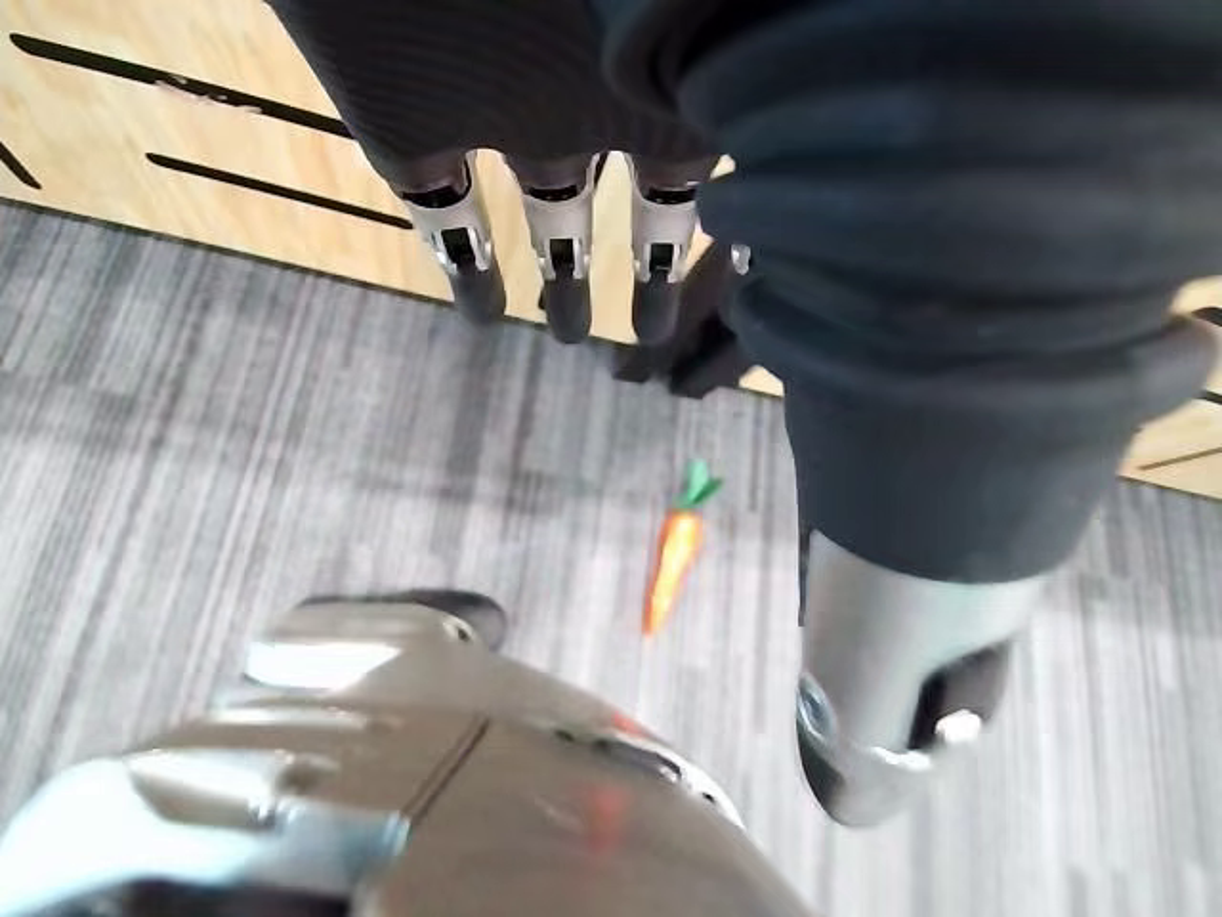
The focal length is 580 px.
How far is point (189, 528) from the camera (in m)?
0.55
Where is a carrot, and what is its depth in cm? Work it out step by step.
Pixel: (680, 539)
Edge pixels: (651, 634), (704, 465)
Size in the image = √((704 - 651)² + (634 - 465)²) = 177 px
Real size ≈ 21.1 cm
Distance = focal length · real size / size in the image = 580 · 21.1 / 177 = 69.1 cm
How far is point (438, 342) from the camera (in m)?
0.66
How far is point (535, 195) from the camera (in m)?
0.14
